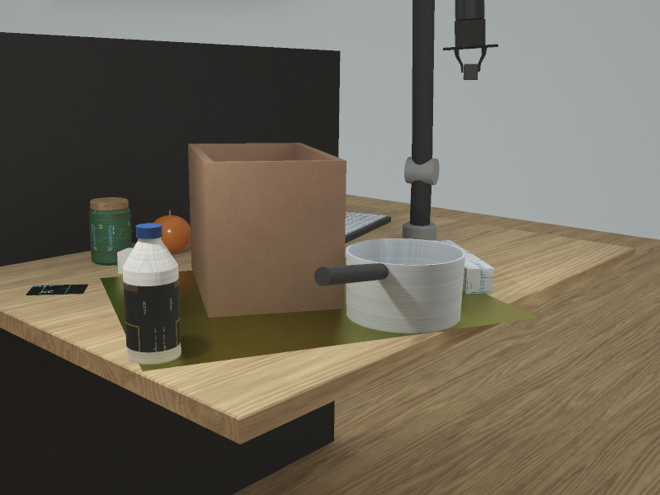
**The block at column 470, row 72 or the point at column 304, row 272, farther from camera?
A) the point at column 304, row 272 B) the block at column 470, row 72**
B)

**Is the point at column 74, row 361 further back in the scene than the jar at column 109, row 228?
A) No B) Yes**
A)

**Could you estimate how far the card at column 57, row 289 is from the camera?
A) 247.5 cm B) 118.6 cm**
B)

**the camera and the pot at column 400, row 285 less than 200 cm apart?
A) Yes B) No**
A)

